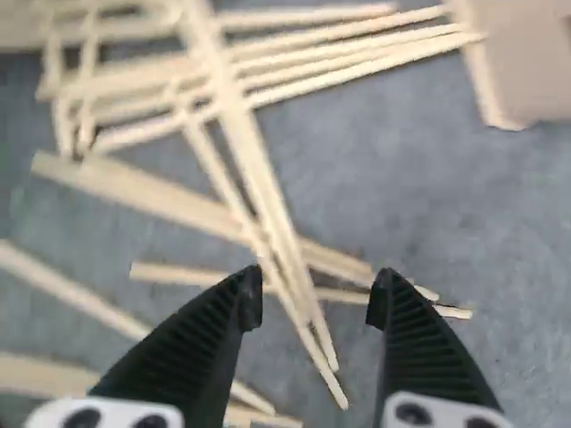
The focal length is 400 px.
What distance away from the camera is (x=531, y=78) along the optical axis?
0.625 feet

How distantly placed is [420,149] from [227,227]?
111 millimetres

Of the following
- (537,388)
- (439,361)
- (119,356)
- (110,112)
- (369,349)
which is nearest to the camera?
(439,361)

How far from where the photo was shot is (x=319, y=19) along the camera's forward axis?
0.19 metres

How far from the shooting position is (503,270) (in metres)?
0.24

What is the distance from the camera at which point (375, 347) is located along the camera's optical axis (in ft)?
0.74

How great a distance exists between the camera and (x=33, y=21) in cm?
15.7

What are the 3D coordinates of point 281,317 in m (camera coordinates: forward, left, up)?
(0.208, 0.007, -0.054)

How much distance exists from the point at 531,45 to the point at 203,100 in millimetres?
150

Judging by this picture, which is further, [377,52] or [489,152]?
[489,152]

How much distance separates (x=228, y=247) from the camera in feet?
0.64

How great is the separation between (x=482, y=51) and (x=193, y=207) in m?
0.17

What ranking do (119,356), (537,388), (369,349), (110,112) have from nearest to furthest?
(110,112) < (119,356) < (369,349) < (537,388)

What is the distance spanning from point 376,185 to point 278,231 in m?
0.06

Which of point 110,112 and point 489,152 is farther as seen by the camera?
point 489,152

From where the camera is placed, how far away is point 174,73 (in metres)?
0.17

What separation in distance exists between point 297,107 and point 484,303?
0.16m

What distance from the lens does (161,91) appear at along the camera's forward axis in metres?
0.17

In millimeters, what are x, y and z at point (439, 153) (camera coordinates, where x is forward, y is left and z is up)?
(219, -79, 33)

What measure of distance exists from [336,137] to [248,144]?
47 mm

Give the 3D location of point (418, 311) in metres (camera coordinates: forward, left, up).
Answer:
(0.105, -0.033, -0.025)

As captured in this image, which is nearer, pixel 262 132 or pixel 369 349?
pixel 262 132

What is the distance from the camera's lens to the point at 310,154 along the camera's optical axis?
19.9 cm
